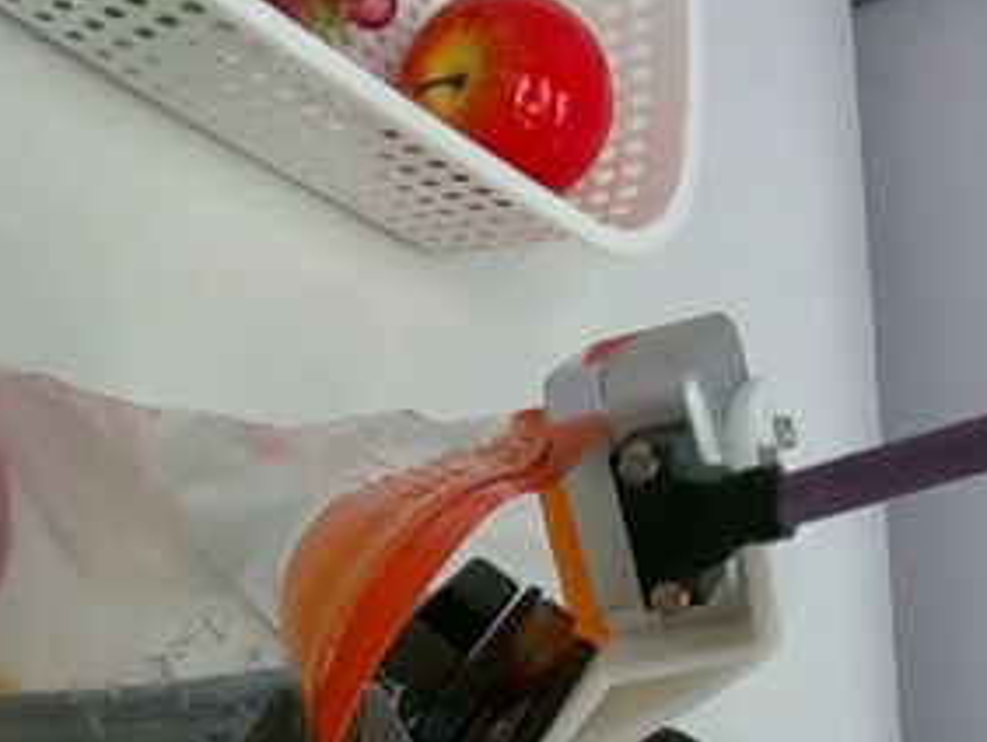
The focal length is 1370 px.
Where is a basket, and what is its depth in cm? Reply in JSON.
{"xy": [232, 61], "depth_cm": 40.5}
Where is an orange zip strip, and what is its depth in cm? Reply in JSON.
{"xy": [386, 568], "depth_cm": 13.5}
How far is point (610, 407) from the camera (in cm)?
18.6
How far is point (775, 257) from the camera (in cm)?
76.9
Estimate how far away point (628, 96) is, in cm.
55.7
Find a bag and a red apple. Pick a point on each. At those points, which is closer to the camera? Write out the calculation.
Bag: pixel (92, 498), depth ≈ 37.8 cm
Red apple: pixel (530, 75), depth ≈ 49.0 cm
Compare the depths: 37.8 < 49.0
Closer: bag
